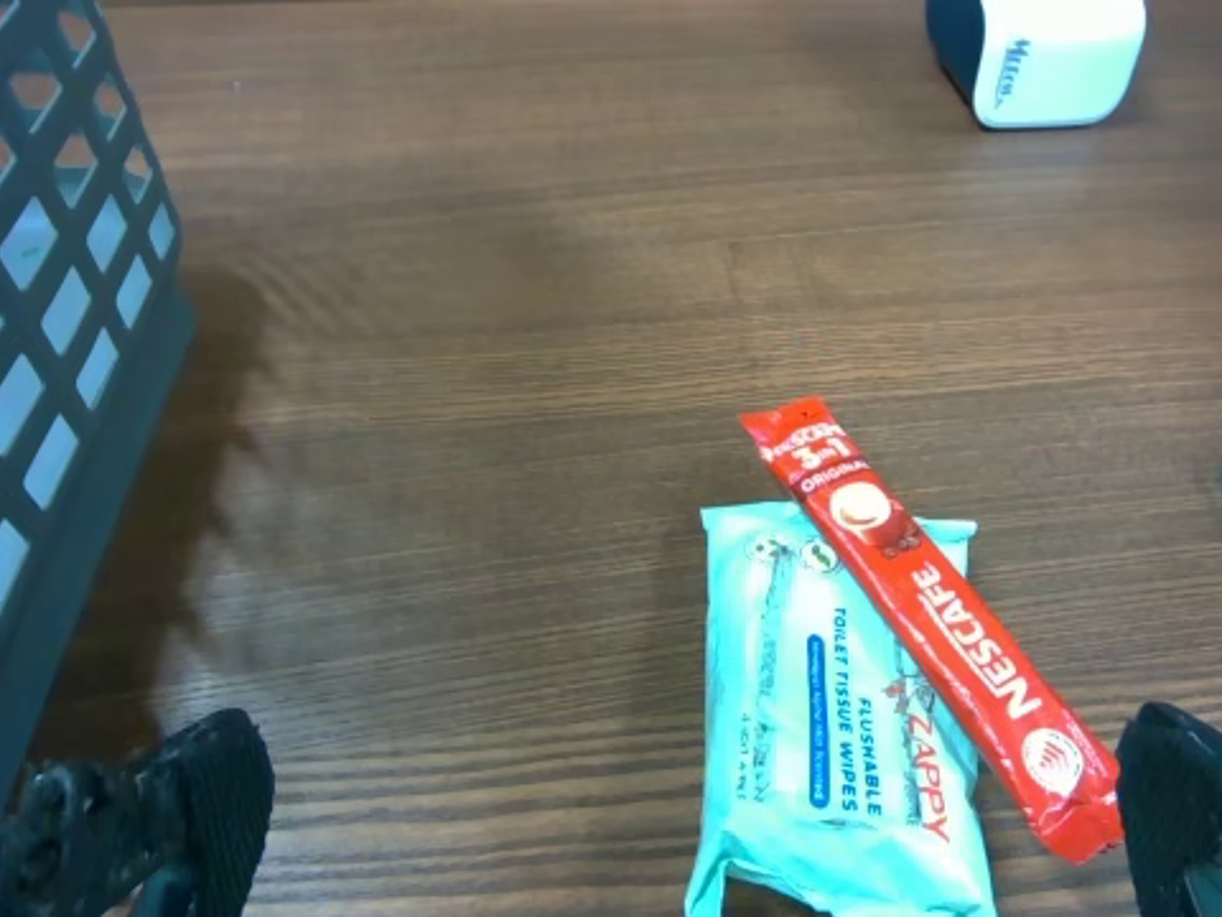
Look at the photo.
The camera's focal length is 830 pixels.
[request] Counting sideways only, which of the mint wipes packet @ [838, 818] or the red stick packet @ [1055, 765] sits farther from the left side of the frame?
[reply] The red stick packet
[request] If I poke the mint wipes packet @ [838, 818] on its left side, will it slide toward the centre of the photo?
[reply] No
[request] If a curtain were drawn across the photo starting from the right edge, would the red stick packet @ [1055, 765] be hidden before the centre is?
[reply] Yes
